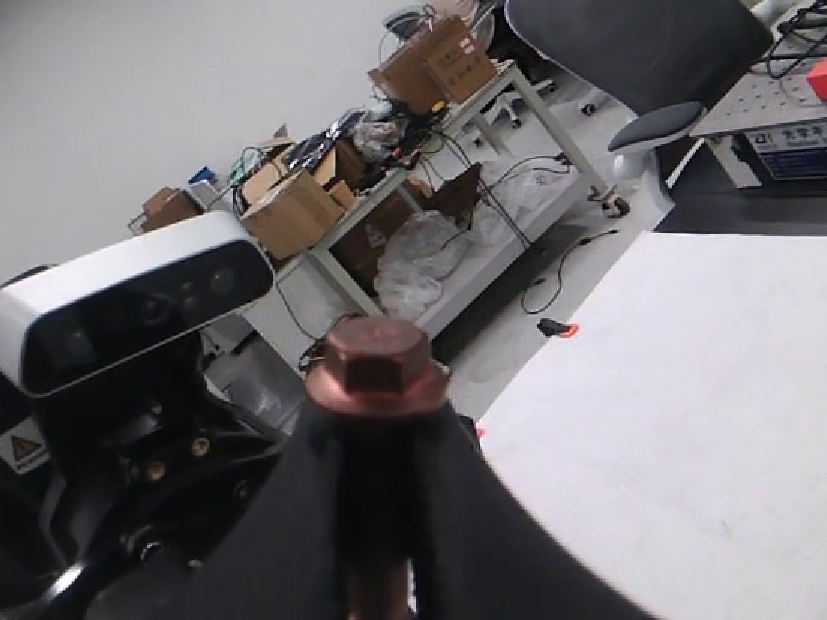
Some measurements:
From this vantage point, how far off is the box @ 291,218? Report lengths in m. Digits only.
2.39
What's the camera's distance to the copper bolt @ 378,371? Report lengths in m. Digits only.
0.10
